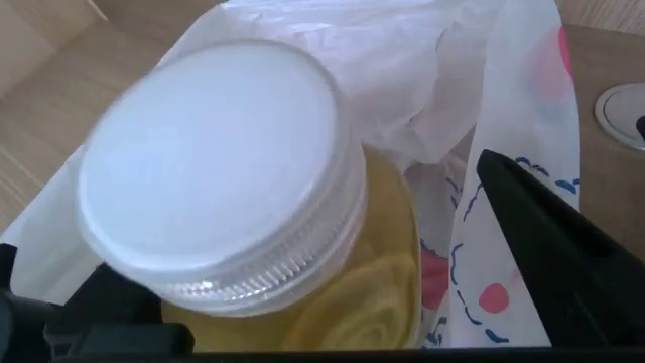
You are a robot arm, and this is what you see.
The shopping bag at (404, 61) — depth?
approximately 7.5 inches
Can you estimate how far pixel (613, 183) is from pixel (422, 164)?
approximately 4.6 inches
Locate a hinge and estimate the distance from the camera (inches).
I'd need a view that shows the hinge, and this one doesn't.
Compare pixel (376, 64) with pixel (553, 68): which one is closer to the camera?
pixel (553, 68)
